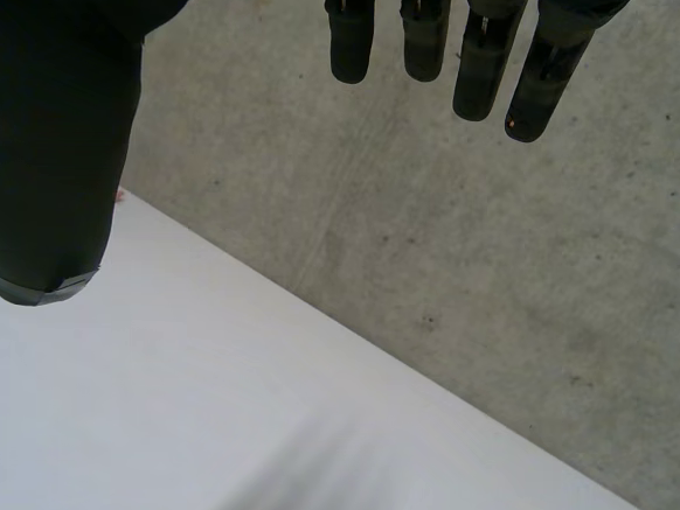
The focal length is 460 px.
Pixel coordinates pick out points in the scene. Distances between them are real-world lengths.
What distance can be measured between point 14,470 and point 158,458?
3.44 inches

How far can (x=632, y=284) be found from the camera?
0.578 m

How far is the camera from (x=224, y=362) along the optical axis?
1.576 ft

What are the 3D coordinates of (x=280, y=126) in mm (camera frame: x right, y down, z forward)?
(-95, -207, 735)

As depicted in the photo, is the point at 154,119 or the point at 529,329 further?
the point at 154,119

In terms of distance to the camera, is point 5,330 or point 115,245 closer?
point 5,330

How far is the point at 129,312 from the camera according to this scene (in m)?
0.487

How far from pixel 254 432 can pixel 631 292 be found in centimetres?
48.7

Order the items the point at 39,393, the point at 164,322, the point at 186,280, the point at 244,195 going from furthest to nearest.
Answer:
the point at 244,195, the point at 186,280, the point at 164,322, the point at 39,393

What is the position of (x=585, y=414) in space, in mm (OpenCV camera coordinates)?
(324, 211, 612)

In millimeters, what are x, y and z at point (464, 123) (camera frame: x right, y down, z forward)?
(172, -183, 633)

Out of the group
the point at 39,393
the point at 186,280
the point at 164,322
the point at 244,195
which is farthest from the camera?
the point at 244,195

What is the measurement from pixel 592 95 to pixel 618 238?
184mm

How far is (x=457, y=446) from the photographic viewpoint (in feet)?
1.753

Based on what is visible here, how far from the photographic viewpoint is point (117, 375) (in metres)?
0.390

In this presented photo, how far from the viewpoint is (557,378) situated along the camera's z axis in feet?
2.036

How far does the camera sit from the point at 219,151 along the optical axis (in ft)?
2.564

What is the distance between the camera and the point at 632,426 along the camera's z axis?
1.947 ft

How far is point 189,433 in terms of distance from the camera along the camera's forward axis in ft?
1.203

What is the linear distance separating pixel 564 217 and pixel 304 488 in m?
0.460

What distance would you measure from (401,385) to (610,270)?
306 millimetres

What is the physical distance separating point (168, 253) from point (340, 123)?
32.3 centimetres

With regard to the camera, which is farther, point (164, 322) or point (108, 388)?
point (164, 322)
